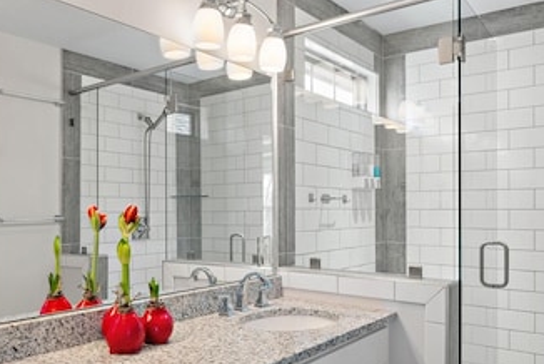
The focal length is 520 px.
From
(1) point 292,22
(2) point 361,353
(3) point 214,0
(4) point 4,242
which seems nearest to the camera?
(4) point 4,242

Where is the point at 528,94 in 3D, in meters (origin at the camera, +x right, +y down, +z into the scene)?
(1.47, -0.50, 3.12)

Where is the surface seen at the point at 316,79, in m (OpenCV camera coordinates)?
(0.22, -0.52, 2.76)

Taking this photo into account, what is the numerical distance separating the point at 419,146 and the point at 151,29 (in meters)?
1.74

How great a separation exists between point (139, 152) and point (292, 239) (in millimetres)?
985

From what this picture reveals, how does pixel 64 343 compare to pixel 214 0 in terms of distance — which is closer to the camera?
pixel 64 343

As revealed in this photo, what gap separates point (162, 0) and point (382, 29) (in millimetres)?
1424

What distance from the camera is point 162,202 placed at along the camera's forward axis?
6.60 ft

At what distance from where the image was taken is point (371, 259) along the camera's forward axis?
2722mm

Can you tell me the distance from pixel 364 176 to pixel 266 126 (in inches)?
28.6

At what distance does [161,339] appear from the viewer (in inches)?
62.4

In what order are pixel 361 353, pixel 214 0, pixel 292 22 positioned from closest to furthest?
pixel 361 353, pixel 214 0, pixel 292 22

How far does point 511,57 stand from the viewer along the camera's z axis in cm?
317

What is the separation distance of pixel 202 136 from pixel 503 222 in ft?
6.29

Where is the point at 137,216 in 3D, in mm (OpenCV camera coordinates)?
(-475, 123, 1826)

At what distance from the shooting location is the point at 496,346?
2934 mm

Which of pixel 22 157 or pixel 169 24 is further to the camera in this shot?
pixel 169 24

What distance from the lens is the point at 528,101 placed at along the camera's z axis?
3116 mm

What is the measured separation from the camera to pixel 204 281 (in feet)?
7.07

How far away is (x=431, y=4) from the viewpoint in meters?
2.49

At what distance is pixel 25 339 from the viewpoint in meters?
1.42

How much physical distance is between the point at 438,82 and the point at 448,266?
3.87 ft

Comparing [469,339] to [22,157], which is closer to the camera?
[22,157]
